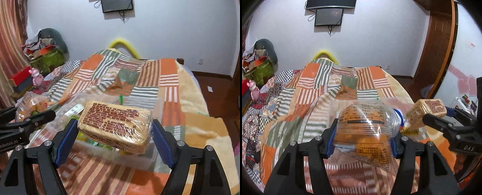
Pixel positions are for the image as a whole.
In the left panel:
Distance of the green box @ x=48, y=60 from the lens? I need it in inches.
Close to 51.5 inches.
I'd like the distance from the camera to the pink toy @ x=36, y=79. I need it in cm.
Close to 87.8 centimetres.
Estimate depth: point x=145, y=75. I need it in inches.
Somewhere near 23.7 inches.
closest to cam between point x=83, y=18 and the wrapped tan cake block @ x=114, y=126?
It looks like the wrapped tan cake block @ x=114, y=126 is nearer.
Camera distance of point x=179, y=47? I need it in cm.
129.7 centimetres or so.
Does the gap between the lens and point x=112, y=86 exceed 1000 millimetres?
no
